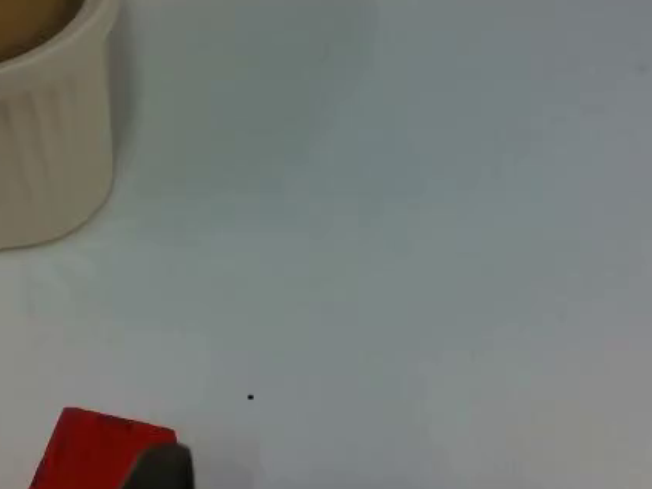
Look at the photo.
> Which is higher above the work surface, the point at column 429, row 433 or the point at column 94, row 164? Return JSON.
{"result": "point at column 94, row 164"}
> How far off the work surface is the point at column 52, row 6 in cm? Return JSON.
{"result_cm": 14.1}
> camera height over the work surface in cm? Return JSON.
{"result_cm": 39.0}
